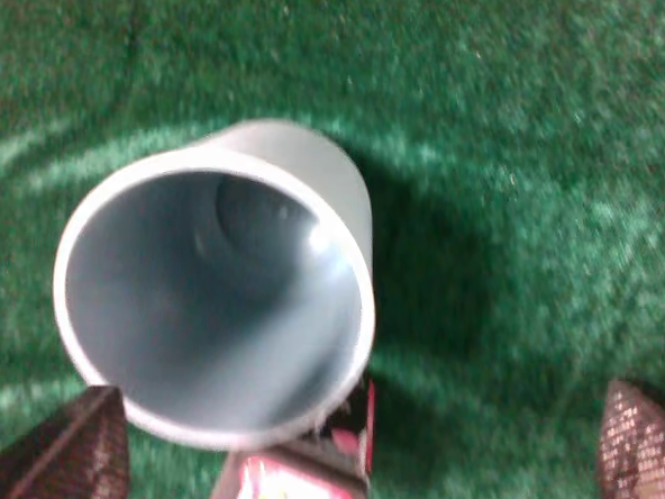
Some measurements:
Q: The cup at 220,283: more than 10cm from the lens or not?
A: Yes
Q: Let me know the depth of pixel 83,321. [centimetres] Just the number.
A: 16.2
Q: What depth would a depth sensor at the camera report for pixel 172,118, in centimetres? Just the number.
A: 24.4
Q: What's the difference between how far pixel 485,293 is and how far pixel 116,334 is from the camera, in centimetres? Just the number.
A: 8.5
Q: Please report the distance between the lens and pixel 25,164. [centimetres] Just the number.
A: 25.2
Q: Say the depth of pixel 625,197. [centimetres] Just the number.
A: 24.4
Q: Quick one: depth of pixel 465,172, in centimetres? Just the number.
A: 24.4
